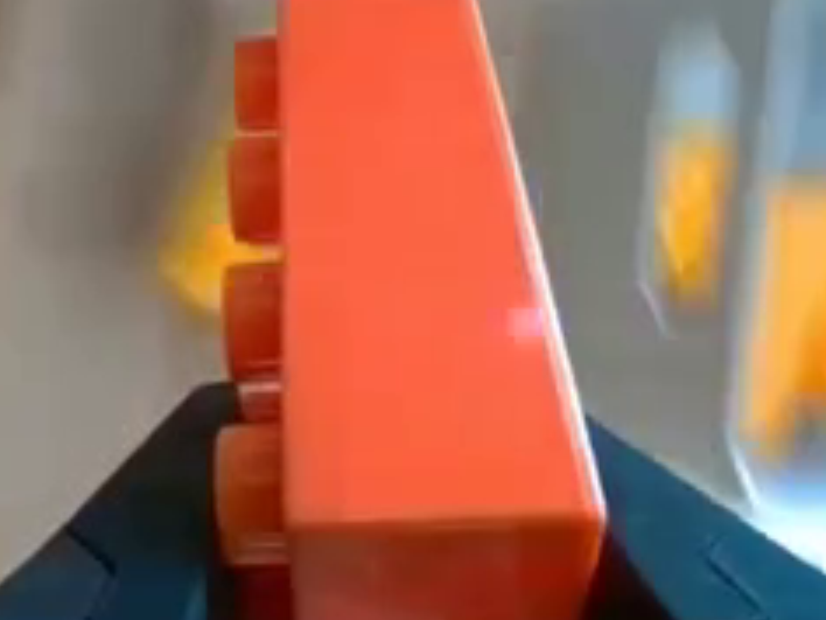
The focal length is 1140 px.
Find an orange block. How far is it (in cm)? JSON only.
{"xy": [439, 523], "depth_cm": 7.0}
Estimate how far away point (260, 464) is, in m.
0.077
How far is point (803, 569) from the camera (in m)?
0.070
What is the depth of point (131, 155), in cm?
24.6
